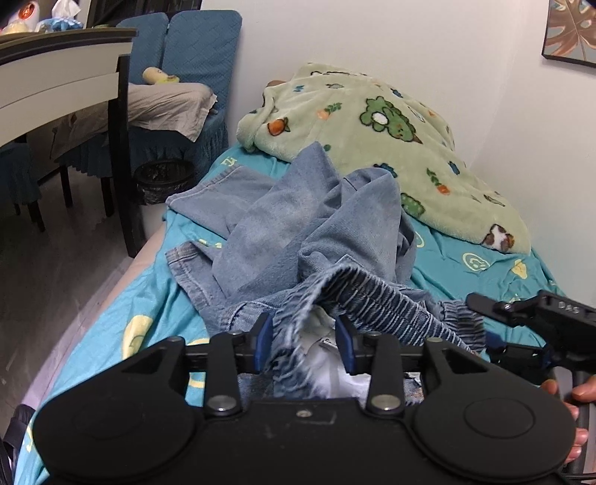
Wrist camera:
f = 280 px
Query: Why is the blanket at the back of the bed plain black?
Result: It isn't black; it's pale green with small cartoon-like patterns on it.
Query: How far apart are the turquoise bedsheet near (x=465, y=269) and the spot at pixel (x=254, y=407) in real space, point to point (cm)? Format: JSON
Result: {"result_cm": 56.5}
Query: Tell which is farther away: the turquoise bedsheet near (x=465, y=269) or the spot at pixel (x=94, y=161). Format: JSON
Result: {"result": "spot at pixel (x=94, y=161)"}
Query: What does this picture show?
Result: A pair of blue denim pants lies on a bed in front of a black gripper, with a patterned green blanket behind it.
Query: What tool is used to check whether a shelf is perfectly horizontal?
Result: A spirit level
Query: Depth to the spot at pixel (x=111, y=306), please. Measure in cm. Format: JSON
Result: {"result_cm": 26.8}
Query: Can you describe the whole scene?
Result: A black gripper reaches toward denim pants with an elastic waistband, spread on a turquoise sheet with yellow patterns. A bunched-up pale green blanket sits behind them, and a hand holds another black device on the right. On the left there is a table, some chairs with blue covers and a dark waste bin.
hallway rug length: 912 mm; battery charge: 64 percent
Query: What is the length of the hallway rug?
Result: The hallway rug is 912 mm long.
